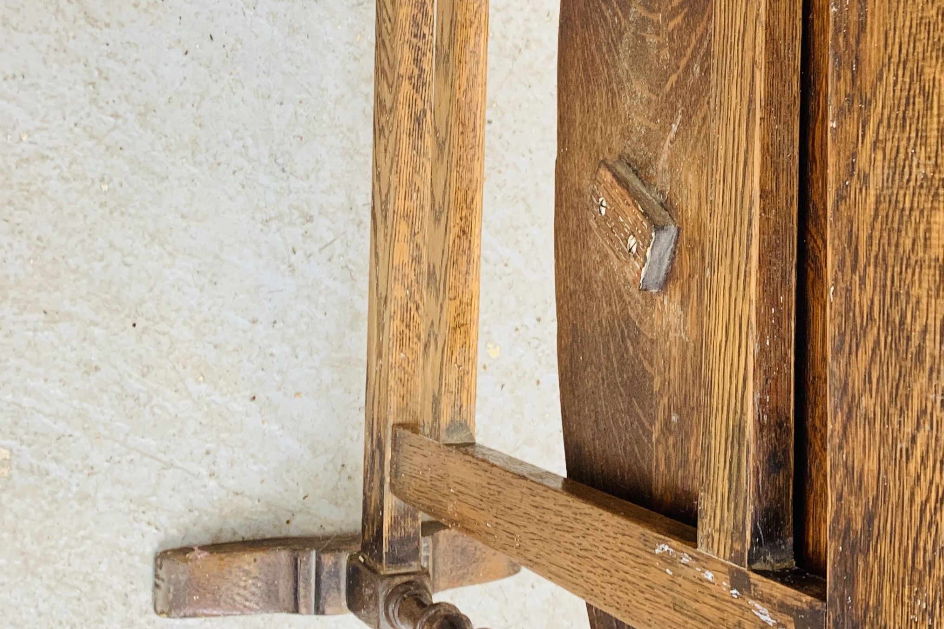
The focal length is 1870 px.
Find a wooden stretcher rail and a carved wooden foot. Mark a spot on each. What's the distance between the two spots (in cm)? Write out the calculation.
Wooden stretcher rail: at (626, 566), depth ≈ 81.1 cm
Carved wooden foot: at (308, 573), depth ≈ 121.5 cm
Gap across the image ≈ 23.7 cm
Depth gap = 121.5 - 81.1 = 40.4 cm
Distance = √(gap across the image² + depth gap²) = √(23.7² + 40.4²) = 46.8 cm
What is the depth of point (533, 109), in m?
1.501
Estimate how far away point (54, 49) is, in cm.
122.5
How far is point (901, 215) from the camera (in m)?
0.641
